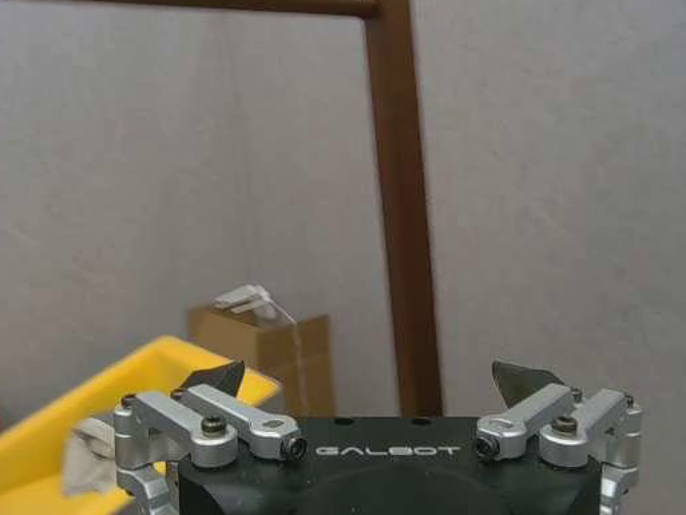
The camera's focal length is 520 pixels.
- Could you estimate how far the spot at (452, 6) is from the camera? Report lengths in m. Roughly is fine.
= 1.3
- What distance is the spot at (286, 107) from the camera at? Report lengths in m. Roughly is fine.
= 2.0
- What's the distance from my viewpoint to the spot at (99, 62)? Report lengths in m. Roughly is fine.
= 2.0
- Distance from camera: which is greater, the spot at (118, 377) or the spot at (556, 340)?
= spot at (118, 377)
- Find the depth of the spot at (111, 306). Report lengths in m. Roughly is fine.
= 2.1
- Distance of the spot at (135, 102) from the lens? Report lengths in m. Roughly is fine.
= 2.1
- How far is the spot at (111, 306) located from the spot at (118, 377)? Report lengths in m. Roughly is fine.
= 0.4
